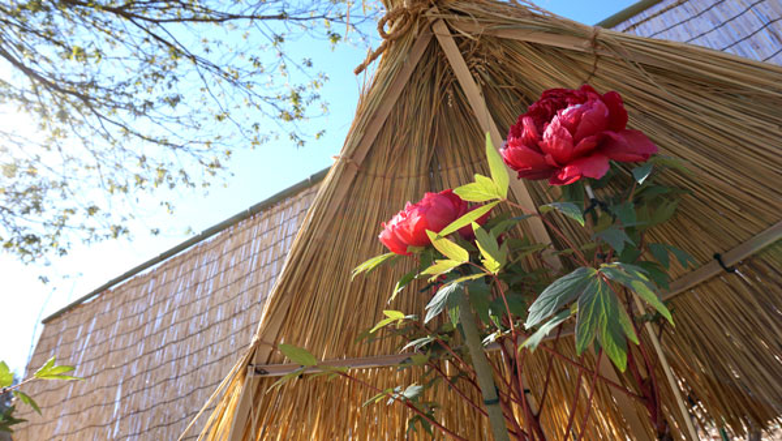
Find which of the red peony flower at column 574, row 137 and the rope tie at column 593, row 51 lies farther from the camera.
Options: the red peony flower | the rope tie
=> the rope tie
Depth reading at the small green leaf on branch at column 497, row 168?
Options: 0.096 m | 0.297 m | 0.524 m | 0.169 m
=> 0.524 m
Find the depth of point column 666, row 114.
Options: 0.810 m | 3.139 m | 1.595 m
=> 0.810 m
